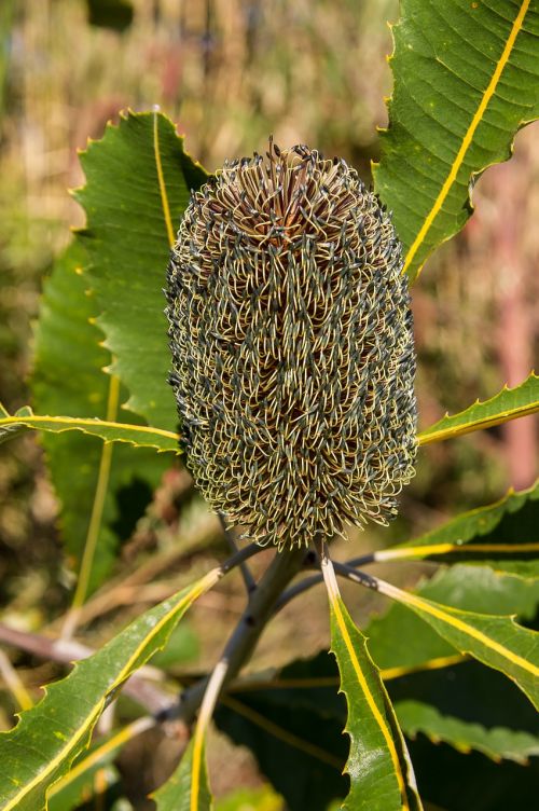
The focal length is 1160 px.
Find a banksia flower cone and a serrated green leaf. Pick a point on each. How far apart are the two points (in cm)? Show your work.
Banksia flower cone: pixel (293, 346), depth: about 35.3 cm
Serrated green leaf: pixel (85, 398), depth: about 47.7 cm
Difference in the image plane: about 8.4 cm
Depth difference = 47.7 - 35.3 = 12.4 cm
Total distance = sqrt(difference in the image plane^2 + depth difference^2) = sqrt(8.4^2 + 12.4^2) = 15.0 cm
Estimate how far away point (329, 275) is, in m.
0.349
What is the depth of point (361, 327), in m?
0.357
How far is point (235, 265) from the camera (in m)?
0.345
